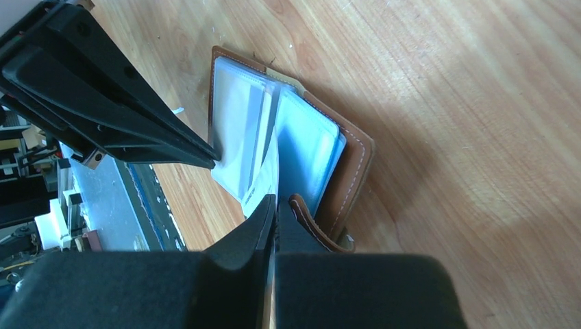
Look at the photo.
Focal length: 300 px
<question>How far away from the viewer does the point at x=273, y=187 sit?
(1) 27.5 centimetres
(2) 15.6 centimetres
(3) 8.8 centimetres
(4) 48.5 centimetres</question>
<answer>(2)</answer>
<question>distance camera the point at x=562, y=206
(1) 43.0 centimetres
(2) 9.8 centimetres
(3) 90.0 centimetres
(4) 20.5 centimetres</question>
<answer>(2)</answer>
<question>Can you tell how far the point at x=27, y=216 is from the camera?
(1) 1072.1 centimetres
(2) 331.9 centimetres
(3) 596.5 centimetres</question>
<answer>(2)</answer>
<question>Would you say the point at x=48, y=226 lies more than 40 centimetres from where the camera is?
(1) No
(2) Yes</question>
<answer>(2)</answer>
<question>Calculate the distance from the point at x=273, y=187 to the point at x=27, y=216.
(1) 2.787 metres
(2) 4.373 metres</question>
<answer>(2)</answer>
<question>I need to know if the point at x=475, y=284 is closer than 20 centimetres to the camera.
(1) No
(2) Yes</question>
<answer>(2)</answer>
